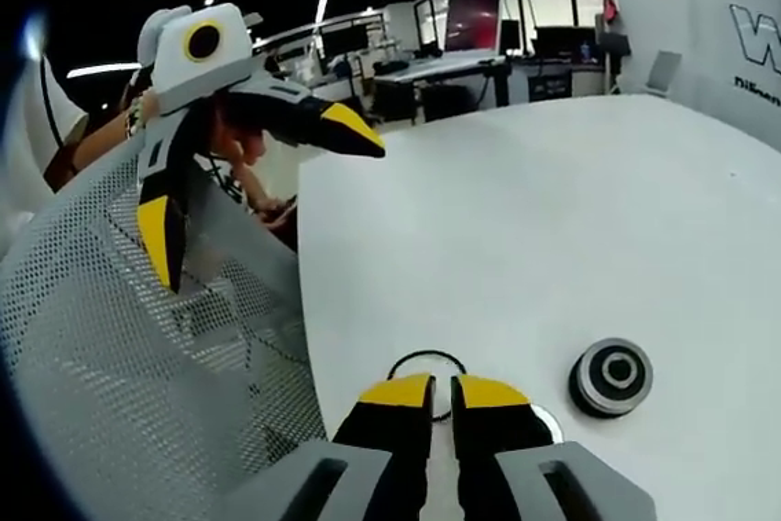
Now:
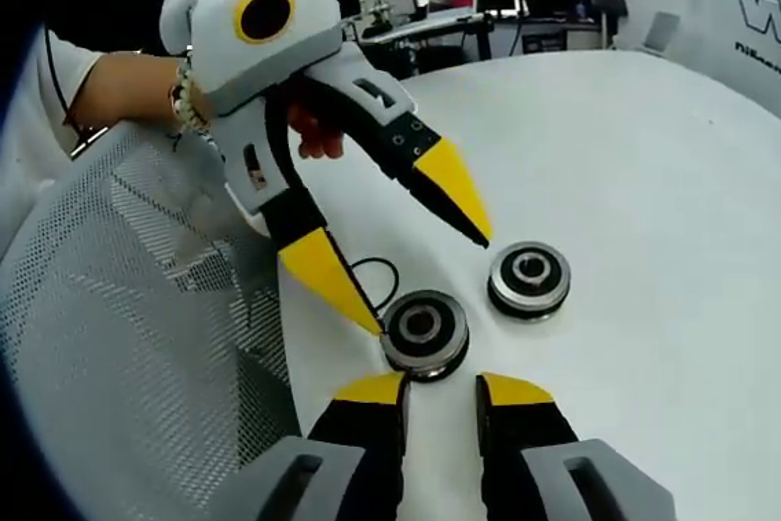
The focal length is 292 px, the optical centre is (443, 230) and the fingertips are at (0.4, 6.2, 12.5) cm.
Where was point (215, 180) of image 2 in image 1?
[215, 219]
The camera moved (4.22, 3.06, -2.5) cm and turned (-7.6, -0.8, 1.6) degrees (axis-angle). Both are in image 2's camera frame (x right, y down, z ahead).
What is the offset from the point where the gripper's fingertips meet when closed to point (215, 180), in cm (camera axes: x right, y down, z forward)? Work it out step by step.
In image 1: (215, 219)
Lens distortion: too large to triangulate
Depth: about 20.0 cm
Right of the camera: about -20.6 cm
Down from the camera: about -4.5 cm
From the fingertips = (right, down, depth) - fingertips = (-20.6, -4.5, 20.0) - (0.4, 6.2, 12.5) = (-21.0, -10.7, 7.5) cm
Between the fingers? no
